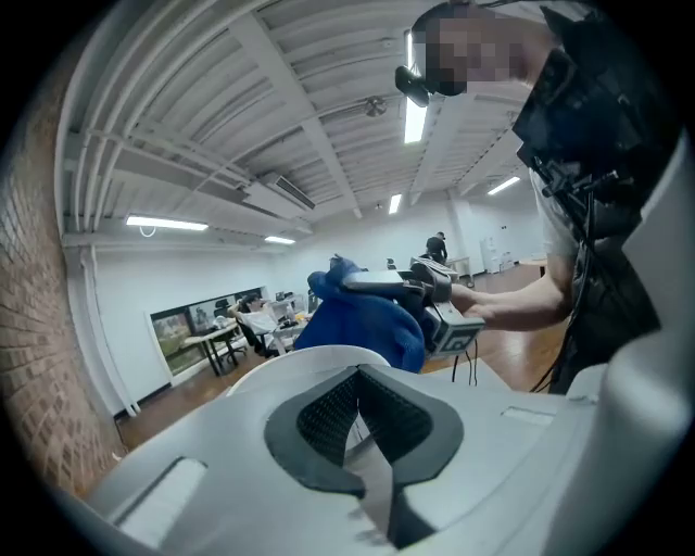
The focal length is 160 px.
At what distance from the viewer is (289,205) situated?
288.0cm

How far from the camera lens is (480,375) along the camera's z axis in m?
0.42

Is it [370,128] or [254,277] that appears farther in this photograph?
[254,277]

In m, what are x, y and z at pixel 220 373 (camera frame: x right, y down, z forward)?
(-2.310, 1.637, 2.208)

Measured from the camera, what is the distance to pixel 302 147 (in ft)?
6.10

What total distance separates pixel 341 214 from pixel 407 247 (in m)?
2.14

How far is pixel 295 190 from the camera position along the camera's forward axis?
2559 mm

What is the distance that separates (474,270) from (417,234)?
1975 mm

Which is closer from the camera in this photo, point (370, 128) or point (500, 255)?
point (370, 128)

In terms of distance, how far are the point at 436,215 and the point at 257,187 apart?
4454mm

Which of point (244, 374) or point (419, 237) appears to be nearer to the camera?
point (244, 374)

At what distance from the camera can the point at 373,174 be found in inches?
118.40

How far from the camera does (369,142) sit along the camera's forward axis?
2064 millimetres

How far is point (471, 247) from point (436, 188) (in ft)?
6.51

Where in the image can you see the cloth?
[364,320]

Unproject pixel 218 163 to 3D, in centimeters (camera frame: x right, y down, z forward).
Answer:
(-157.9, -138.8, 137.6)

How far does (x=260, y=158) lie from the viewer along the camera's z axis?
1782mm

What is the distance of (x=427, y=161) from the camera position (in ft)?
8.41
